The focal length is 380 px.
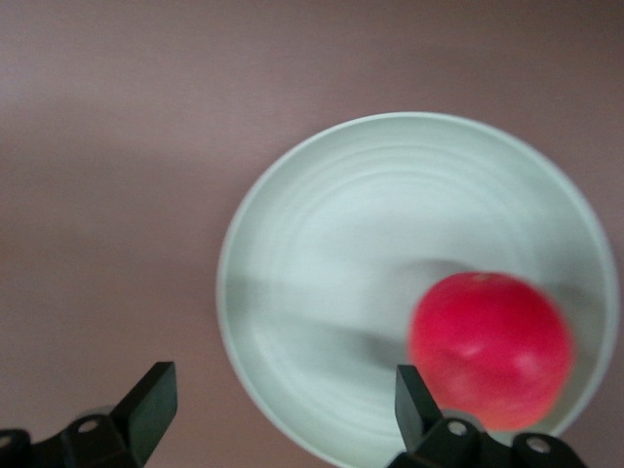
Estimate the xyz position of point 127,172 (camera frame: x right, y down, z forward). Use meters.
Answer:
(-0.140, -0.047, 0.280)

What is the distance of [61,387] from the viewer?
1.043ft

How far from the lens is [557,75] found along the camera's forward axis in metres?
0.216

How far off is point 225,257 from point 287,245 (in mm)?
41

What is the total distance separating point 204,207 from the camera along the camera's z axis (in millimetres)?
270

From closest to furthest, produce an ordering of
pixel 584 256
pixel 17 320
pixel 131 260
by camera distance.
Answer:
1. pixel 584 256
2. pixel 131 260
3. pixel 17 320

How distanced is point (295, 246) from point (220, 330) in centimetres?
8.9

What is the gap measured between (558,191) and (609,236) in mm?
53

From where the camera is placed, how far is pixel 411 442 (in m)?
0.122

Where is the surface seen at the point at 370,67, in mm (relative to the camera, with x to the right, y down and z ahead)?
(35, -106, 236)

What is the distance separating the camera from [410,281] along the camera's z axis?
9.63 inches

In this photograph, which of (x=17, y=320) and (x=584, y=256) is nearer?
(x=584, y=256)

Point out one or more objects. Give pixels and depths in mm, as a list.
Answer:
- pomegranate (489, 350): 171 mm

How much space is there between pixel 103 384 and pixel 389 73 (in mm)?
323

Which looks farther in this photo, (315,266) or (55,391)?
(55,391)

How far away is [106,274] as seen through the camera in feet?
0.966

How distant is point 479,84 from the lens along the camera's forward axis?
225 mm

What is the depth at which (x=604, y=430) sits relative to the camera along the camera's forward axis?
0.770ft
